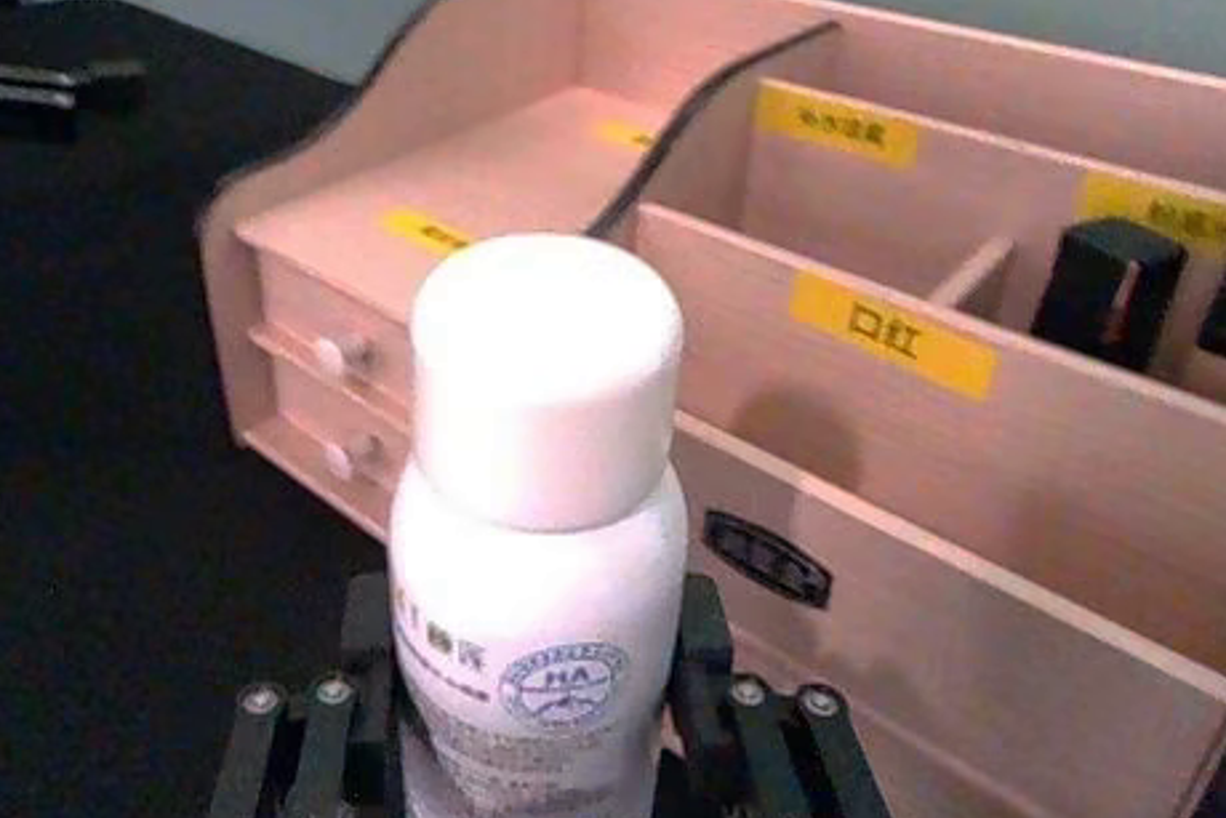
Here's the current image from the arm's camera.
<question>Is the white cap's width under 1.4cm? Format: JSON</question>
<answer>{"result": false}</answer>
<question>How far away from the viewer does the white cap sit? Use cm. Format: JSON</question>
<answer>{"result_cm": 11.6}</answer>
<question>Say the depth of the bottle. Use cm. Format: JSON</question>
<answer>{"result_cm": 11.9}</answer>
